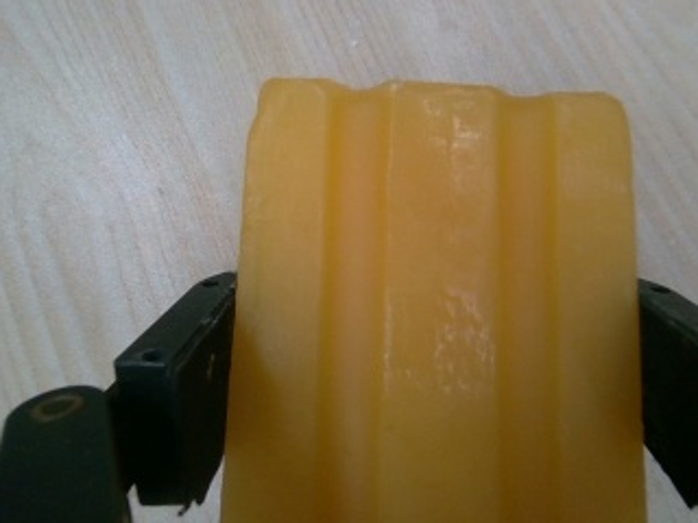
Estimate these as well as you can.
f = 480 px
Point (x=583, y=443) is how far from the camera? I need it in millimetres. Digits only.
68

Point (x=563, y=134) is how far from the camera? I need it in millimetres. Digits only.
72

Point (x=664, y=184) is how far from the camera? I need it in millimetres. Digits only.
112

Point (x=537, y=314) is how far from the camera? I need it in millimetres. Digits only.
70

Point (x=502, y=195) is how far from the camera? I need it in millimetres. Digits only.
71

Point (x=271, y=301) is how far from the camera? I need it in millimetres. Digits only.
74

